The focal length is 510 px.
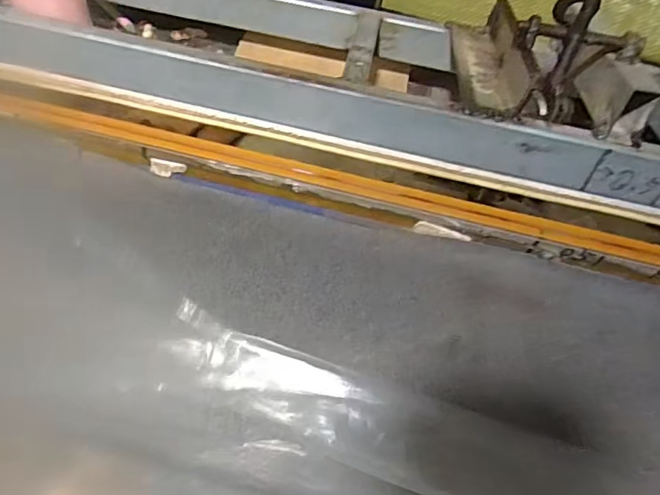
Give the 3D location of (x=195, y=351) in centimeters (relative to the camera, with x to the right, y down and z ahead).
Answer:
(-10.2, 7.8, 37.1)

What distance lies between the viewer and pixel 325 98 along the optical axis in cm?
38.6

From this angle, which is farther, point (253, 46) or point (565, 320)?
point (253, 46)

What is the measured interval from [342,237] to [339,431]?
18.6cm

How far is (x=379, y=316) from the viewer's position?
445 millimetres

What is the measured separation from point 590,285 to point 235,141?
13.72 inches

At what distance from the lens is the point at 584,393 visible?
1.450 feet

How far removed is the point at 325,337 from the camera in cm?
42.1

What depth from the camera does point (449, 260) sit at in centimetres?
48.1

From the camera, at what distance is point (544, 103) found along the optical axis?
0.403 meters

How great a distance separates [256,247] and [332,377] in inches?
5.56

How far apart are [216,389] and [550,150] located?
0.294m

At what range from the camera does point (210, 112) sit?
0.407 meters

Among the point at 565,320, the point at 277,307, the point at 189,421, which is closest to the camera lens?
the point at 189,421

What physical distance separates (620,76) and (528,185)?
90 millimetres

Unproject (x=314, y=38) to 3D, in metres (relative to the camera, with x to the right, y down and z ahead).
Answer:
(-0.020, -0.219, 0.540)

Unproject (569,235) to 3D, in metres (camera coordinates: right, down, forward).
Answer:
(0.196, -0.009, 0.464)

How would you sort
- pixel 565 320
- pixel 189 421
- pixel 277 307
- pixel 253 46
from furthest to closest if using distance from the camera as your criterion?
pixel 253 46
pixel 565 320
pixel 277 307
pixel 189 421

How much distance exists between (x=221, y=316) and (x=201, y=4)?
35.0cm

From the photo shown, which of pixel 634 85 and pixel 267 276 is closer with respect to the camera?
pixel 634 85

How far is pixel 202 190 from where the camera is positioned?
18.67 inches

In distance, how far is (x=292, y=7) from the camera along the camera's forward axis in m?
0.532

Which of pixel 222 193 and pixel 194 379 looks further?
pixel 222 193
